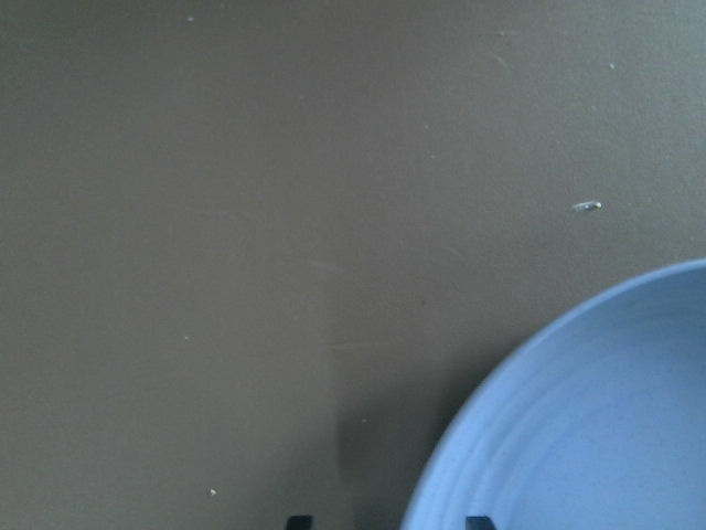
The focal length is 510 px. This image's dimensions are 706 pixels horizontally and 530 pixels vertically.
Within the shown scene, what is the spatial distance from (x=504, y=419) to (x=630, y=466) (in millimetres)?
56

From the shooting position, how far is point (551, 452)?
0.591 feet

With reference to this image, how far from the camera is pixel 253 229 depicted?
0.562 ft

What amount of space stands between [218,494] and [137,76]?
141 millimetres

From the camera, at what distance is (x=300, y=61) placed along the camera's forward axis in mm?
171

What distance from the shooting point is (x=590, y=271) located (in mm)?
183

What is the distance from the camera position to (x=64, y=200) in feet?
0.543

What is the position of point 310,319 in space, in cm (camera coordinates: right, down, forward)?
(-1.5, 1.7, 17.4)

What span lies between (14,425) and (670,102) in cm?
25.0

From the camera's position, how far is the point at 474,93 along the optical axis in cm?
17.7

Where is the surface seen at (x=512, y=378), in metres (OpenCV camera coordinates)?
(0.050, 0.034, 0.161)

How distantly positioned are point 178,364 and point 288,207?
6.4 cm

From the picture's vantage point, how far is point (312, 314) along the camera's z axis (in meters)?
0.174

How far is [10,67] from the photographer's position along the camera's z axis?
16.3 cm

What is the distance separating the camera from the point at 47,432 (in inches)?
6.59

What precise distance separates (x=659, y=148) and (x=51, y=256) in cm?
21.2

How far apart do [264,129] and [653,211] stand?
14.1 cm

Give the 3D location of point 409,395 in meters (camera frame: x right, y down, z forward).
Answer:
(0.020, 0.044, 0.178)
